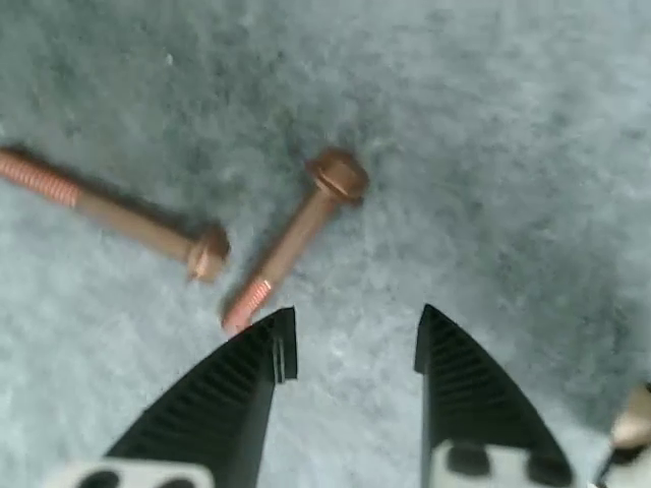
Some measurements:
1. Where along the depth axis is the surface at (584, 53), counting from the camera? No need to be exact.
It's roughly 0.14 meters from the lens.
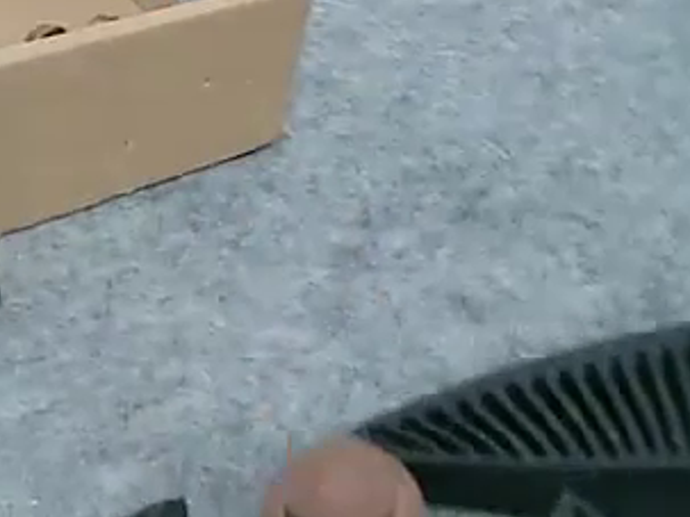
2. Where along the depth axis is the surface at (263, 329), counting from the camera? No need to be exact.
It's roughly 0.34 meters from the lens.
